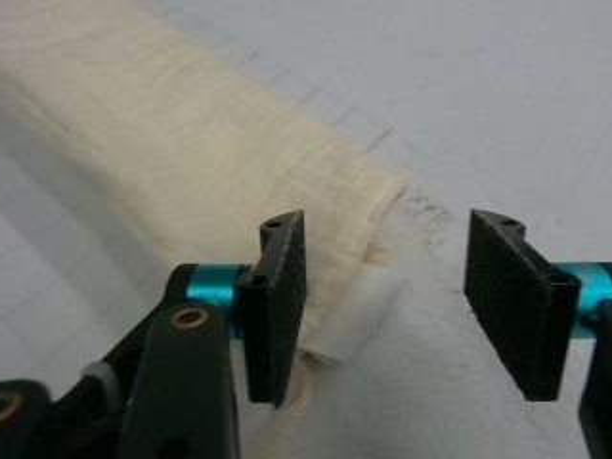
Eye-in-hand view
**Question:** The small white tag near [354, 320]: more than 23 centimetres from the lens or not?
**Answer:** no

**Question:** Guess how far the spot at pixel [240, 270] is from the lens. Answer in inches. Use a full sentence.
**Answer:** The spot at pixel [240, 270] has a depth from the camera of 3.1 inches.

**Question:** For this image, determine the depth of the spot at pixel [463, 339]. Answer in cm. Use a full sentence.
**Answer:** The spot at pixel [463, 339] is at a depth of 12.3 centimetres.

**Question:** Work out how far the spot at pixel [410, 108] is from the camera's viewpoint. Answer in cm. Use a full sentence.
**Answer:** Seen from the camera, the spot at pixel [410, 108] lies at a depth of 18.4 centimetres.

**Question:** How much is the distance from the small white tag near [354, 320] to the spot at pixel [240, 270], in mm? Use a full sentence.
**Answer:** The vector from the small white tag near [354, 320] to the spot at pixel [240, 270] has a length of 60 millimetres.

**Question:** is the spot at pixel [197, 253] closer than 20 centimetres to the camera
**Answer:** yes

